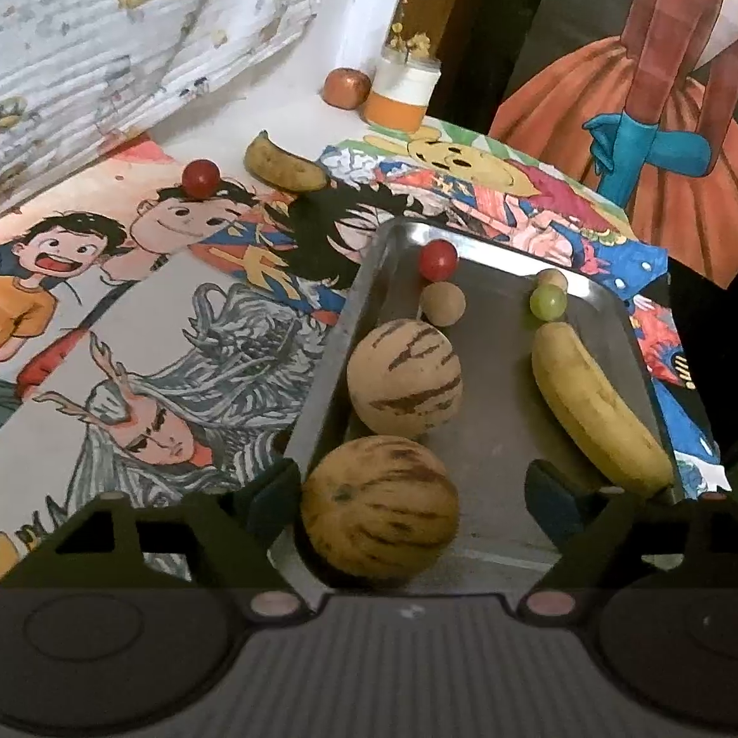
1. If the left arm grips the small tan round fruit at [441, 301] across its width and the right arm grips the striped melon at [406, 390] the same way, which arm's gripper is open wider, right arm or left arm?
Right arm.
2. With only the camera's flash lighting them and equally reflective surfaces, which should I tell someone will look dimmer, the small tan round fruit at [441, 301] or the striped melon?
The small tan round fruit.
3. Suppose a depth sensor's output is colored so far things are bright and near things are dark. Which of the red cherry tomato at [438, 258] or the striped melon shows up brighter?
The red cherry tomato.
4. For a grab at the centre of this view, which way would the grab be too far relative to the tray at [504, 424], right or left?
Left.
